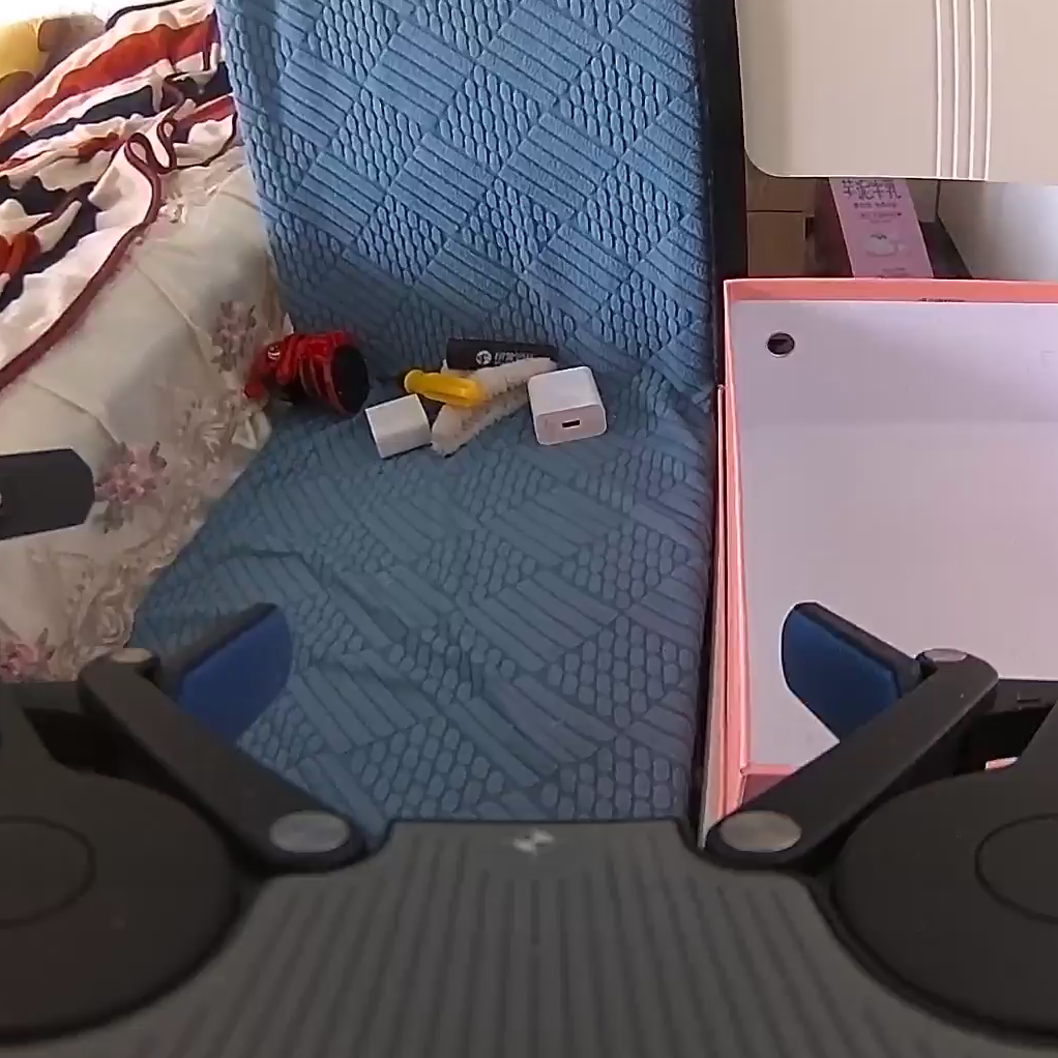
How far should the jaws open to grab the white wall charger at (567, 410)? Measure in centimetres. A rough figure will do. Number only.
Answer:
5
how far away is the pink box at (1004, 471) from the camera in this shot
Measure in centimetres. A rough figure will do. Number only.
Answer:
45
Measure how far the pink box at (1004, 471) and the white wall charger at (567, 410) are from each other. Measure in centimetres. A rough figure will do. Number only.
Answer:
32
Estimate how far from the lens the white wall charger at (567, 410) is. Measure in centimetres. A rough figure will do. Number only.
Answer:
54
